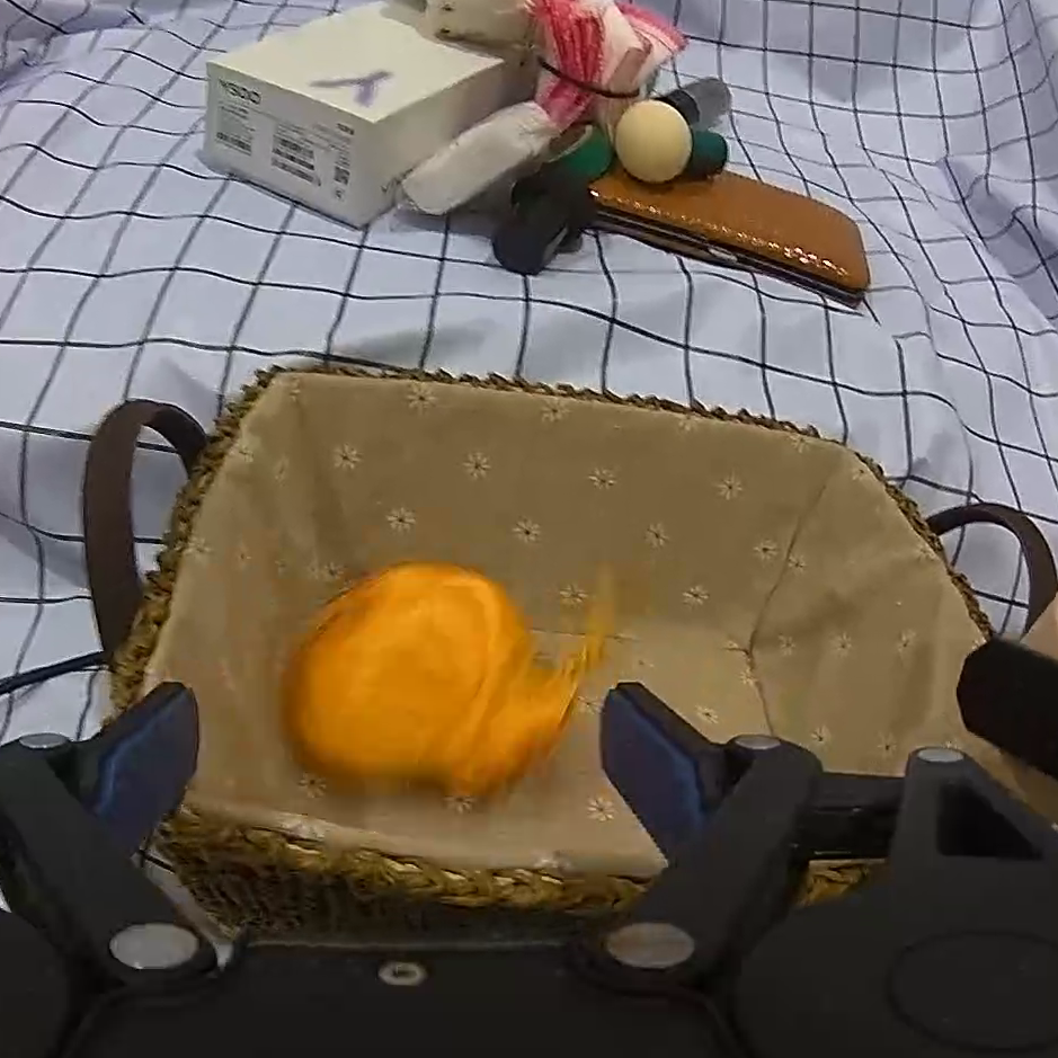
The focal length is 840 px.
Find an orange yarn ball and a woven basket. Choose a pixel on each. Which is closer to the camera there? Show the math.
Orange yarn ball: pixel (416, 676), depth ≈ 23.5 cm
Woven basket: pixel (827, 547), depth ≈ 28.7 cm
Depths: 23.5 < 28.7
Closer: orange yarn ball
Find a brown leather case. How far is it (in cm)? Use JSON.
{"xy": [737, 231], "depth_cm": 34.9}
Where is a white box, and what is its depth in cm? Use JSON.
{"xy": [354, 107], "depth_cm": 31.7}
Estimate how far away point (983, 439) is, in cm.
32.0
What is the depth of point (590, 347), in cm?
31.1
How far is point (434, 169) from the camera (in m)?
0.340
